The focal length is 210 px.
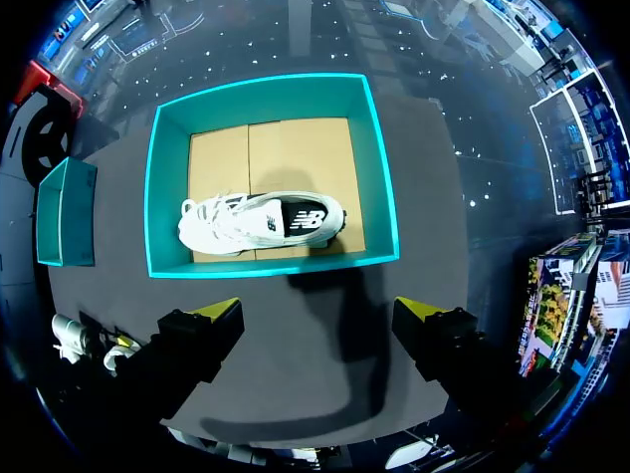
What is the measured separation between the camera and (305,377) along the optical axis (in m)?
0.397

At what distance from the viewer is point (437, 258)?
417 mm

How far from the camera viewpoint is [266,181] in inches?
15.46

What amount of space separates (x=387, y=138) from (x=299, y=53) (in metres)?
0.340

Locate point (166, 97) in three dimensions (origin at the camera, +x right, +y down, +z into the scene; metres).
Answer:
(-0.419, -0.382, 0.382)

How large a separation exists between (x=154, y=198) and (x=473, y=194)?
69.4 cm

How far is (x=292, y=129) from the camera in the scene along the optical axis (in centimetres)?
39.4

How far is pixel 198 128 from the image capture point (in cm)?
36.1

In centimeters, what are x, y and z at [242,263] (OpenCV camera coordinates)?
(-12.4, 4.7, 34.6)

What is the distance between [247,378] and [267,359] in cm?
8.3

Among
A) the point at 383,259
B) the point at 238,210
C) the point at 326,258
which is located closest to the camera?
the point at 383,259

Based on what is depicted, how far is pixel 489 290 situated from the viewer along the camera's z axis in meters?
0.434

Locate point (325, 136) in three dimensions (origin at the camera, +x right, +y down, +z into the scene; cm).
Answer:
(2.2, -20.3, 39.8)

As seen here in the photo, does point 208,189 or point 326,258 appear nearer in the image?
point 326,258

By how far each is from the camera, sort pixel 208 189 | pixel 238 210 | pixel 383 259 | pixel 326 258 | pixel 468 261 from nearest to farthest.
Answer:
pixel 383 259
pixel 238 210
pixel 326 258
pixel 208 189
pixel 468 261

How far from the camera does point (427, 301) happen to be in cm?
41.5

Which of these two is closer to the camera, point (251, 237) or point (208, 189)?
point (251, 237)

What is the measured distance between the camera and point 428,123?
42.0cm

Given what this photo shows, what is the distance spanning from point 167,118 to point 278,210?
0.293 m

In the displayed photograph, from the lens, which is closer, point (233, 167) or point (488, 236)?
point (233, 167)

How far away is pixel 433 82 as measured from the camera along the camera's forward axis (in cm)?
42.7

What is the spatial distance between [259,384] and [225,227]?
1.214ft

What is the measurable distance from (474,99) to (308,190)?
0.655m
